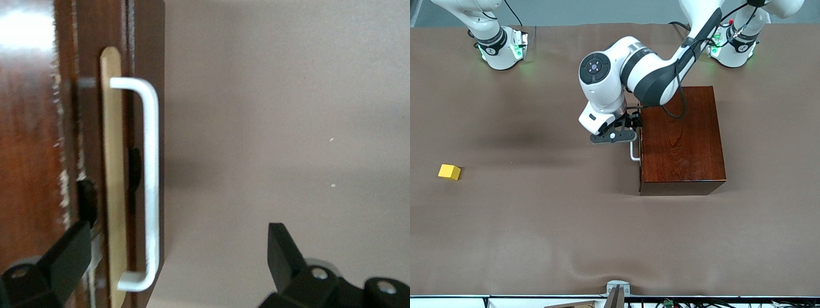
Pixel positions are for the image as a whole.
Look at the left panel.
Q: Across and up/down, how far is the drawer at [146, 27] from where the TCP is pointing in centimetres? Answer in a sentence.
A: The in-plane displacement between the gripper axis and the drawer at [146, 27] amounts to 3.7 cm left and 14.0 cm up.
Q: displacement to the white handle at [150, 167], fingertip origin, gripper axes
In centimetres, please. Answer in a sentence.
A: To touch the white handle at [150, 167], the robot must shift its gripper 2.4 cm left, 2.7 cm up and 5.4 cm forward.
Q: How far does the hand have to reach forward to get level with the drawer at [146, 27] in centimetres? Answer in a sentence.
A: Along the gripper's pointing direction, the drawer at [146, 27] lies ahead of the fingertips by 12.4 cm.
